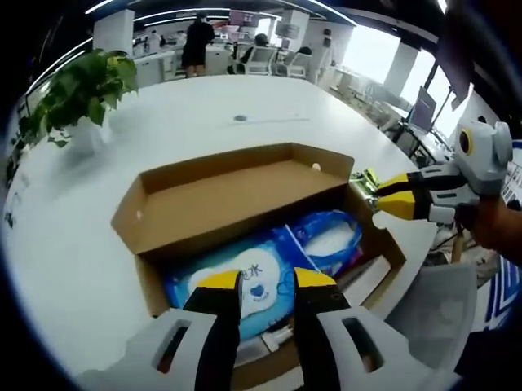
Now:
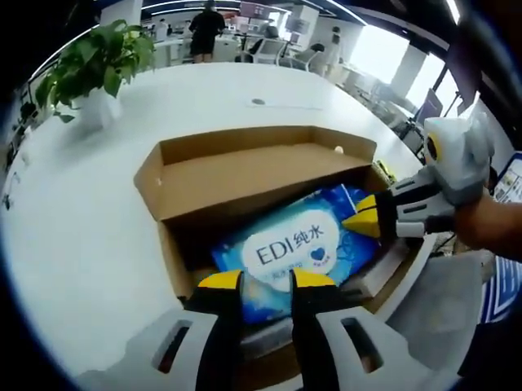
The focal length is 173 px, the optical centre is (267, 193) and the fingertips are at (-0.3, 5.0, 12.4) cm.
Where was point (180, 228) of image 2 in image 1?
[155, 259]
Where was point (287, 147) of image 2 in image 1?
[265, 166]
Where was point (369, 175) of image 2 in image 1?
[346, 194]
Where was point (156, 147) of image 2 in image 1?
[136, 181]
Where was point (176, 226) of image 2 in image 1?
[152, 258]
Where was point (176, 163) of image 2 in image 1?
[158, 192]
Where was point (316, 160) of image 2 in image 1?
[293, 180]
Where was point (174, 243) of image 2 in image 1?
[152, 272]
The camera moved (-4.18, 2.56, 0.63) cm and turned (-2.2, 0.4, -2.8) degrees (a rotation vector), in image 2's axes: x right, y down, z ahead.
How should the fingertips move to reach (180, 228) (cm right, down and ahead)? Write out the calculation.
In image 1: (155, 259)
Lens distortion: too large to triangulate
Depth by eye ≈ 13.6 cm
Right of the camera ≈ -7.7 cm
Down from the camera ≈ 3.1 cm
From the fingertips = (right, down, depth) - fingertips = (-7.7, 3.1, 13.6) - (-0.3, 5.0, 12.4) = (-7.4, -1.9, 1.2) cm
Between the fingers? no
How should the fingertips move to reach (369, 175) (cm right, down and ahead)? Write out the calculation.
In image 1: (346, 194)
Lens distortion: too large to triangulate
Depth by eye ≈ 24.1 cm
Right of the camera ≈ 16.2 cm
Down from the camera ≈ -2.9 cm
From the fingertips = (right, down, depth) - fingertips = (16.2, -2.9, 24.1) - (-0.3, 5.0, 12.4) = (16.5, -7.9, 11.7) cm
Between the fingers? no
